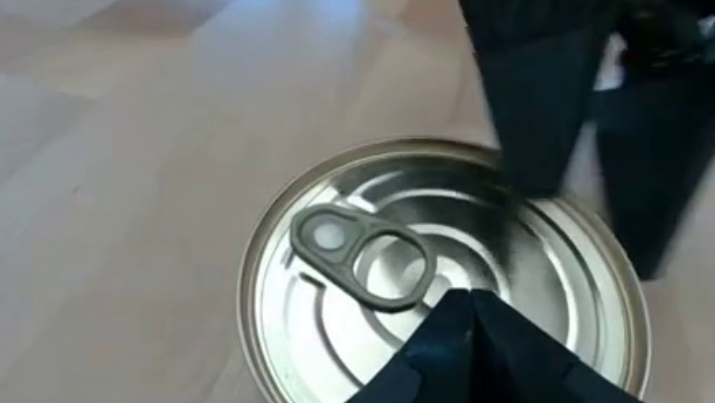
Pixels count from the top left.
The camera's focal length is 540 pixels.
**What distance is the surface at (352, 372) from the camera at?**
About 10.8 cm from the camera.

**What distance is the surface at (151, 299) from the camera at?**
About 12.3 cm from the camera.

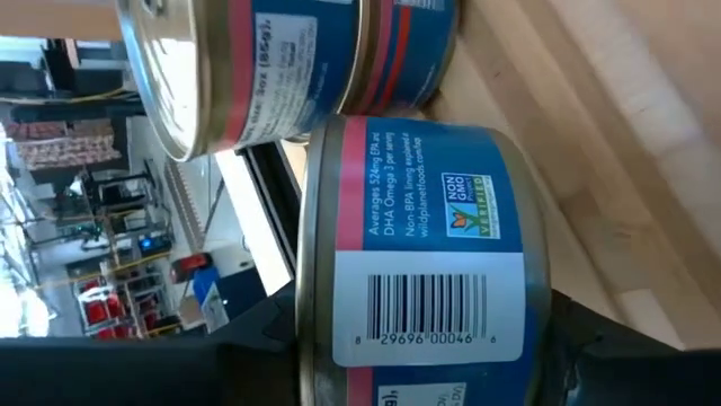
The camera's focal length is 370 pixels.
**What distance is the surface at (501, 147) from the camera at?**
About 8.1 cm from the camera.

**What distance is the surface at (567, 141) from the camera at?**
About 9.7 cm from the camera.

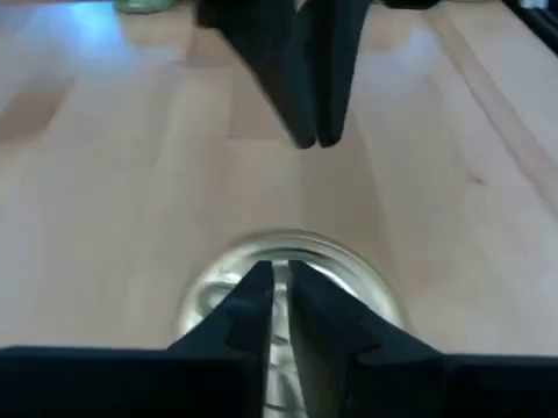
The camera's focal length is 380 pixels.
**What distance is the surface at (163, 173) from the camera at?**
About 24.0 cm from the camera.

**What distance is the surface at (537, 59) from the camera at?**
About 33.7 cm from the camera.

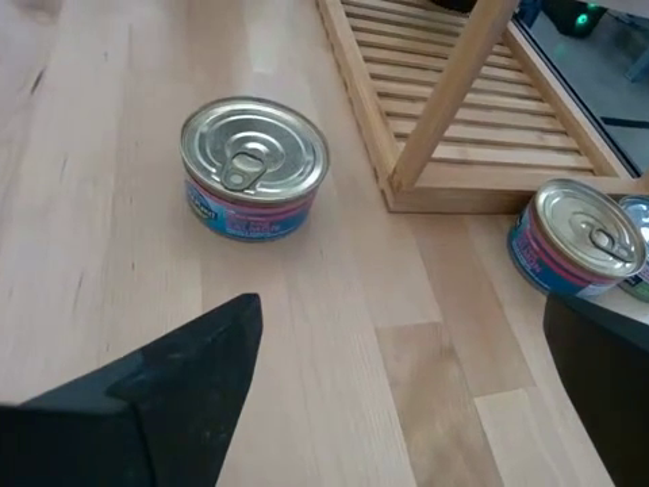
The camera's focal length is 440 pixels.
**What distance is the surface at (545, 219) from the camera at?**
About 27.9 cm from the camera.

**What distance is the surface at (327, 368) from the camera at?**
About 22.9 cm from the camera.

